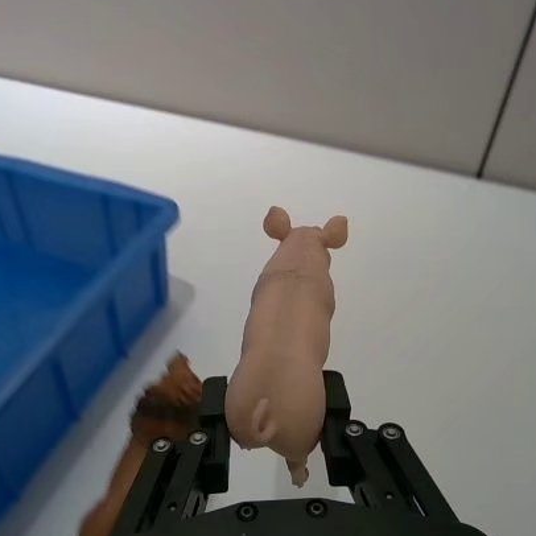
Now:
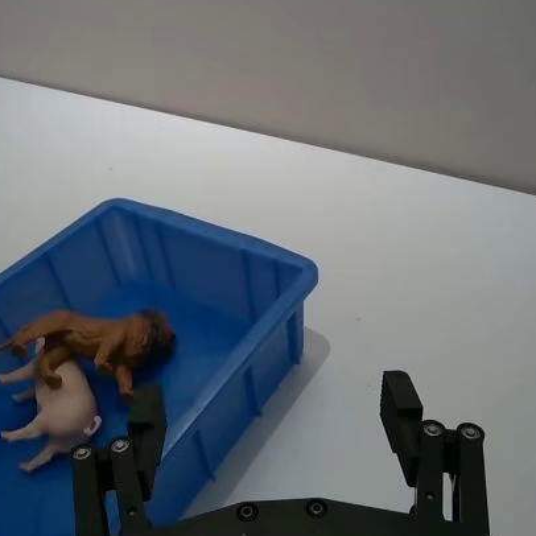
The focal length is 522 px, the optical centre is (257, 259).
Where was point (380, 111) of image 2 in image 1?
[238, 77]
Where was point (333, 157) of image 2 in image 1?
[194, 123]
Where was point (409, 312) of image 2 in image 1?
[270, 256]
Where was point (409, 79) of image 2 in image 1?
[264, 46]
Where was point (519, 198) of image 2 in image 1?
[365, 158]
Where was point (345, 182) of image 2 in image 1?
[206, 145]
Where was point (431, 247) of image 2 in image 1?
[288, 200]
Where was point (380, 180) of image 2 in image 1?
[241, 143]
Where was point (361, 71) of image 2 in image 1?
[218, 37]
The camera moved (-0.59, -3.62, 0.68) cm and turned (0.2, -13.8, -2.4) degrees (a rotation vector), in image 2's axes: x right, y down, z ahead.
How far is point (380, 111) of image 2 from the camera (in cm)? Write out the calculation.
Match in image 1: (238, 77)
Lens distortion: small
With the camera's turn undone = (238, 77) rotated by (-0.2, 13.8, 2.4) degrees = (373, 77)
Shift in y = 77 - 111 = -34 px
Pixels from centre = 77 - 259 = -182 px
Depth = (focal length * move down - pixels from centre * move ahead) / shift = (522 * (-3.62) - (-182) * 0.68) / (-34) = (-1889.64 - (-123.76)) / (-34) = -1765.88 / (-34) = 51.9 cm
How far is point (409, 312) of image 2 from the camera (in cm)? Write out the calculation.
Match in image 1: (270, 256)
Lens distortion: small
With the camera's turn undone = (270, 256) rotated by (-0.2, 13.8, 2.4) degrees = (399, 261)
Shift in y = 261 - 312 = -51 px
Pixels from centre = 261 - 259 = 2 px
Depth = (focal length * move down - pixels from centre * move ahead) / shift = (522 * (-3.62) - 2 * 0.68) / (-51) = (-1889.64 - 1.36) / (-51) = -1891 / (-51) = 37.1 cm
